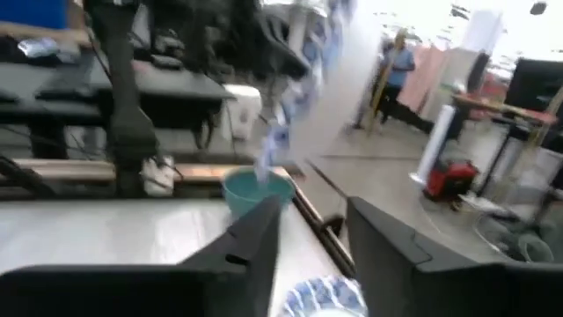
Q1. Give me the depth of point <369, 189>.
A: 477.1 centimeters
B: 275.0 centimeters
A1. B

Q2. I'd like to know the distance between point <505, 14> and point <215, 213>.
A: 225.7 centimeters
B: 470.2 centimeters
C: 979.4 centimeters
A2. B

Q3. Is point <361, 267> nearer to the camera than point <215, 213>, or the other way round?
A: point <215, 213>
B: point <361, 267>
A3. B

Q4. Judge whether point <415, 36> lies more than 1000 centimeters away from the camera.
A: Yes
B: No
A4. B

